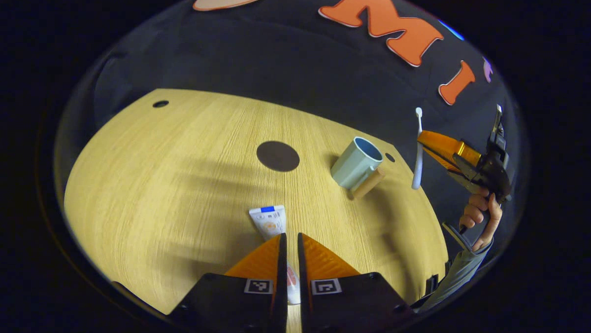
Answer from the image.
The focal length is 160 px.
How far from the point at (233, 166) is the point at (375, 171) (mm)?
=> 264 millimetres.
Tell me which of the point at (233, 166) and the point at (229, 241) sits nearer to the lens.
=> The point at (229, 241).
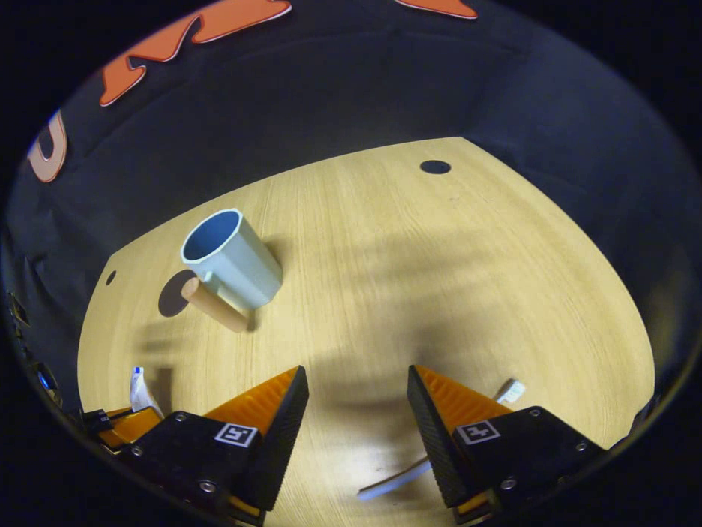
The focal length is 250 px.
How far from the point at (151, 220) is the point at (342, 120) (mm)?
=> 528 millimetres.
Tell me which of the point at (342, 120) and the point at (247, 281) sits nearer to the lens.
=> The point at (247, 281).
